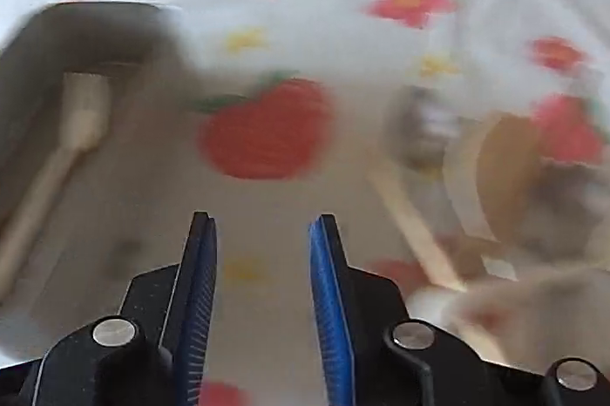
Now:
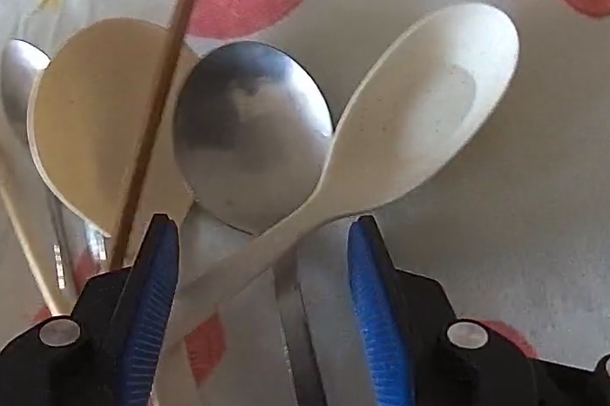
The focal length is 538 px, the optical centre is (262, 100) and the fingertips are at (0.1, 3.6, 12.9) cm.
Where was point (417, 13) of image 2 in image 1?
out of view
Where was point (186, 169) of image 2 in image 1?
[530, 214]
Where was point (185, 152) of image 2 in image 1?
[531, 205]
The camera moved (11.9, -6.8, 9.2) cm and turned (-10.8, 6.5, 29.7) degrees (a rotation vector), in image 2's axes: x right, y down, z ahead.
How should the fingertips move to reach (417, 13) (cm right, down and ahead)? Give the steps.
Same point in image 1: out of view, so can't triangulate
Estimated depth ≈ 14.7 cm
Right of the camera ≈ 4.4 cm
Down from the camera ≈ -2.5 cm
From the fingertips = (right, down, depth) − fingertips = (4.4, -2.5, 14.7) − (0.1, 3.6, 12.9) = (4.3, -6.1, 1.8) cm
Between the fingers? no
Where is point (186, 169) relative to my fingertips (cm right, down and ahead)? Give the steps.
Same point in image 1: (530, 214)
Lens distortion: too large to triangulate
Estimated depth ≈ 14.1 cm
Right of the camera = (x − centre x) × depth ÷ focal length = (186 − 262) × 14.1 ÷ 538 = -2.0 cm
Down from the camera = (y − centre y) × depth ÷ focal length = (169 − 100) × 14.1 ÷ 538 = 1.8 cm
From the fingertips = (right, down, depth) − fingertips = (-2.0, 1.8, 14.1) − (0.1, 3.6, 12.9) = (-2.1, -1.8, 1.2) cm
Between the fingers? no
